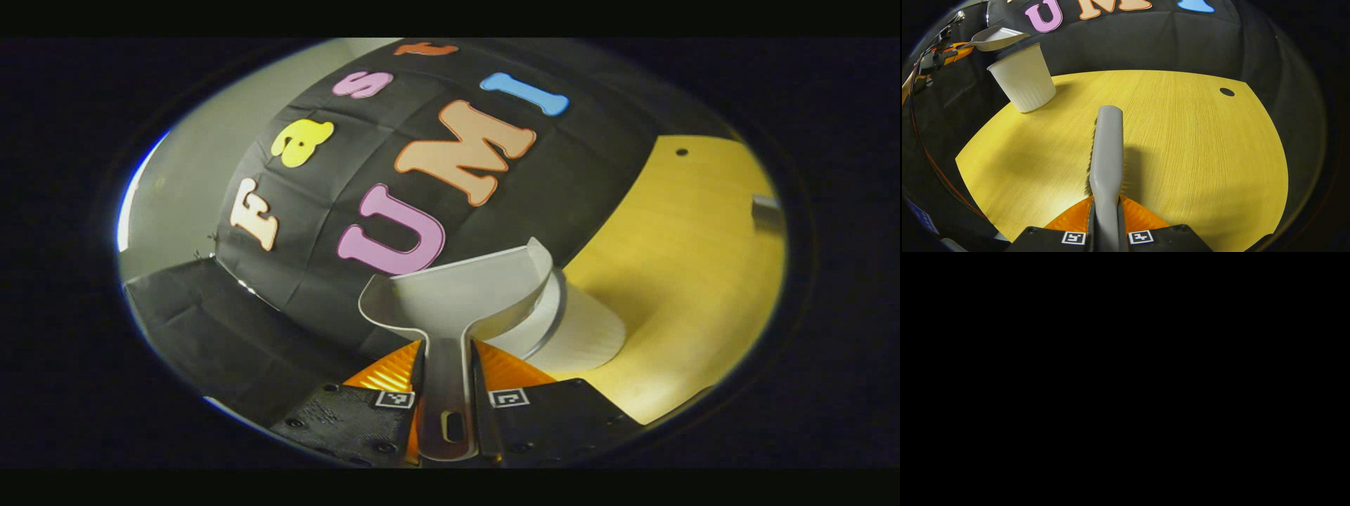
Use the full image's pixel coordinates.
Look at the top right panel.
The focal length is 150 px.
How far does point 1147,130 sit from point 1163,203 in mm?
145

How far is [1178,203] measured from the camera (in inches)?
6.06

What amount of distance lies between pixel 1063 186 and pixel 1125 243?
159 mm

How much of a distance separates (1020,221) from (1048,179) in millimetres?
100

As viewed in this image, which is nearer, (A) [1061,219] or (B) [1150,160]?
(A) [1061,219]

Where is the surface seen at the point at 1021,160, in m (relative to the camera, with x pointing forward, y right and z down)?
(0.230, -0.209, 0.076)

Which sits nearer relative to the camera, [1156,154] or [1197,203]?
[1197,203]

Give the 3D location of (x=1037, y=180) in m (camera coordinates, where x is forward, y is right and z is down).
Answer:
(0.194, -0.144, 0.101)

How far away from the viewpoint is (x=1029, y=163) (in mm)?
224

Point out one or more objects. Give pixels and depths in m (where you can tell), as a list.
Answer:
- yellow wooden desktop (1188, 149): 0.219 m
- bin (1024, 82): 0.315 m
- small grey broom (1107, 149): 0.135 m
- dustpan (996, 39)

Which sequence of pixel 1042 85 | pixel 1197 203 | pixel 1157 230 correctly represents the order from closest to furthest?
pixel 1157 230 → pixel 1197 203 → pixel 1042 85

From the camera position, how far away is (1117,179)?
0.12 meters

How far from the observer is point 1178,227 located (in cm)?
6.7

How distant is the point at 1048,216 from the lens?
145 mm

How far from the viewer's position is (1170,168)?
0.646 ft

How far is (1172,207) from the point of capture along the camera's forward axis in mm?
150

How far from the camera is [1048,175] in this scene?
0.20 meters

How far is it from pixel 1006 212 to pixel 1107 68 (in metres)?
0.66
